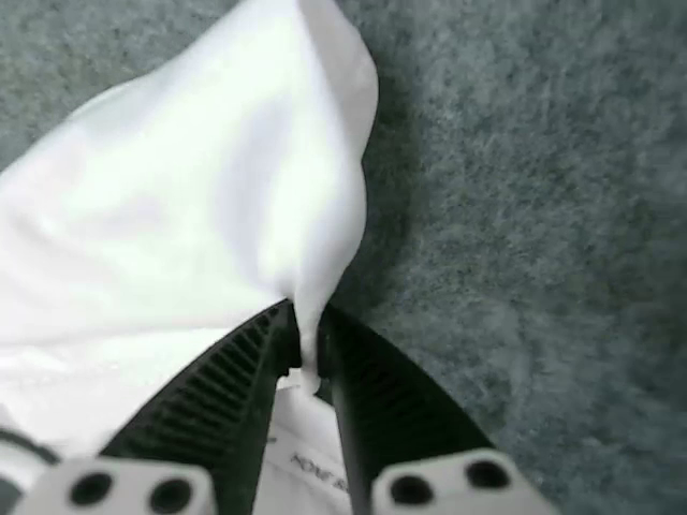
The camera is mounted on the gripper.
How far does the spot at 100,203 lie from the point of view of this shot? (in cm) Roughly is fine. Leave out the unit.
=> 12
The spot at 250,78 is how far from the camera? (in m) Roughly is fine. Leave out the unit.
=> 0.11
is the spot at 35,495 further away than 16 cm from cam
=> no
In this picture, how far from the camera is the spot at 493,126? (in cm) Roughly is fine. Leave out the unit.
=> 11
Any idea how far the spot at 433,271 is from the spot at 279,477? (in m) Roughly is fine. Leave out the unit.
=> 0.07
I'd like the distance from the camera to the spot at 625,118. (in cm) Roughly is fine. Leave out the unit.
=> 11
